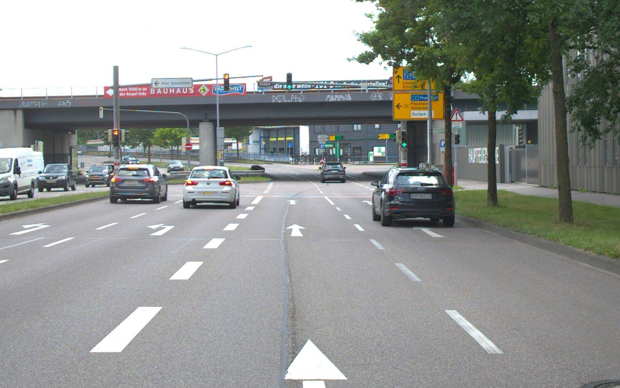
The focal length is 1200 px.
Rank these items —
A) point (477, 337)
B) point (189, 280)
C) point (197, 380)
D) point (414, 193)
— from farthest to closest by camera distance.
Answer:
point (414, 193), point (189, 280), point (477, 337), point (197, 380)

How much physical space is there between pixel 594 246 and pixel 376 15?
29.1 meters

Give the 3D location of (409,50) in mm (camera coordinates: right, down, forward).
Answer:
(3774, -5394, 45386)

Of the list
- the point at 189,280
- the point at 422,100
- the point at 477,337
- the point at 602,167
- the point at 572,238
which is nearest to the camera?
the point at 477,337

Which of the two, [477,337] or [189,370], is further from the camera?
[477,337]

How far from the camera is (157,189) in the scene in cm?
4368

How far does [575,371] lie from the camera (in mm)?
8962

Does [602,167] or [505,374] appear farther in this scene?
[602,167]

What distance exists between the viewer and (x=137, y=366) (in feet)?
29.6

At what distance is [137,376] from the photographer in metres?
8.59

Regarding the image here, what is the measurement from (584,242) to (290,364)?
495 inches

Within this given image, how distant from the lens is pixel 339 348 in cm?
1003

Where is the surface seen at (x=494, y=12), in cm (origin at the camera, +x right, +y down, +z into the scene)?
(452, -442, 2941)

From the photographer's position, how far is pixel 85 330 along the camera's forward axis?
10949 mm

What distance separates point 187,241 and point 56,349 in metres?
13.3

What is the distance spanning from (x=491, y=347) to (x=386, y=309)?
110 inches

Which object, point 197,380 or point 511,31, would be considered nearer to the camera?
point 197,380

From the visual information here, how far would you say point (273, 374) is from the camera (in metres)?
8.68

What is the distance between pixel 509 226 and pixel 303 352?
1788cm

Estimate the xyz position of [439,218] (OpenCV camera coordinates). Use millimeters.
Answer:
(3051, 578, 28346)

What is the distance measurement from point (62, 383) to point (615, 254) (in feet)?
37.8

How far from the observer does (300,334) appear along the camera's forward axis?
426 inches

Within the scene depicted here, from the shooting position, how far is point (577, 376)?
28.9ft
